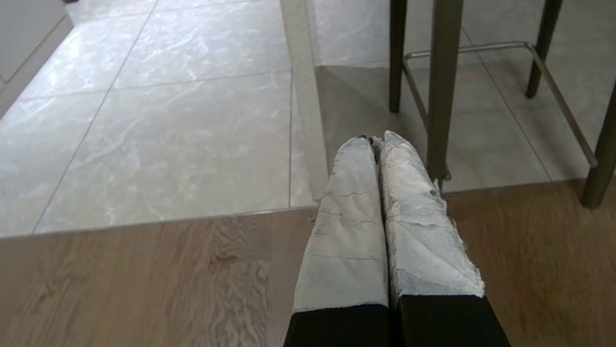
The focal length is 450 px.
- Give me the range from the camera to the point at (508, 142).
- Somewhere near 1144 mm.
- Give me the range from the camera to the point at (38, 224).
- Somewhere near 1137 mm.
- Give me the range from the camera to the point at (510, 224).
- Somewhere near 960 mm.
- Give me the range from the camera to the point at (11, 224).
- Somewhere near 1150 mm.
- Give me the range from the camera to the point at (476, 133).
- Somewhere near 1180 mm.
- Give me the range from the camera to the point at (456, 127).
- Somewhere near 1207 mm.
